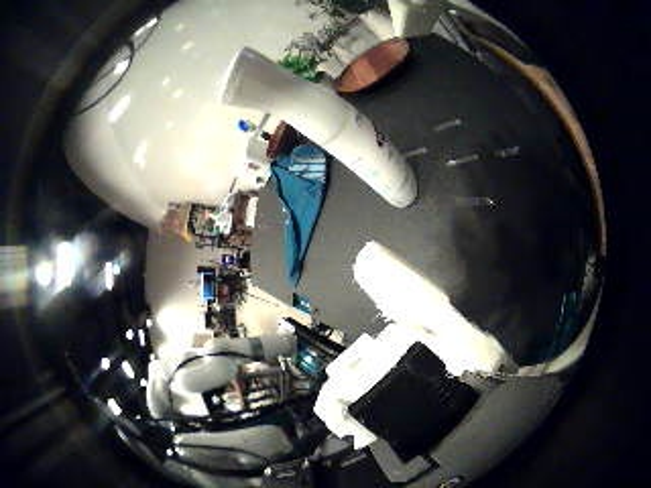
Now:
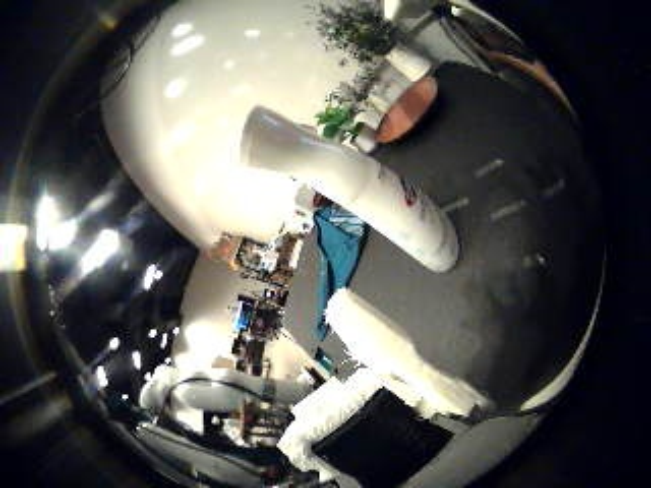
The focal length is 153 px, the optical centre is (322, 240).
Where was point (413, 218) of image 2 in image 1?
[383, 158]
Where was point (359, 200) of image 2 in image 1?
[337, 139]
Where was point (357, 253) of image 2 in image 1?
[320, 199]
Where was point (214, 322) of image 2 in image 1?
[180, 301]
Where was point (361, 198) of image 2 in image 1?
[339, 137]
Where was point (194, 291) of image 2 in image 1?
[152, 276]
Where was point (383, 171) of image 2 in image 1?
[359, 114]
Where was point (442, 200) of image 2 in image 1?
[403, 147]
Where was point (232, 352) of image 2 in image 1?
[207, 327]
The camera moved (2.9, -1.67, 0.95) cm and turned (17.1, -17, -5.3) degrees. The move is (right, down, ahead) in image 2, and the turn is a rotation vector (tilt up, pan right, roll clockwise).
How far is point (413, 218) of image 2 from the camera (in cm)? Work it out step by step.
Same point in image 1: (383, 158)
Lens distortion: too large to triangulate
Depth ≈ 12.7 cm
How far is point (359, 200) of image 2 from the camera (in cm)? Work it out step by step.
Same point in image 1: (337, 139)
Lens distortion: too large to triangulate
Depth ≈ 12.3 cm
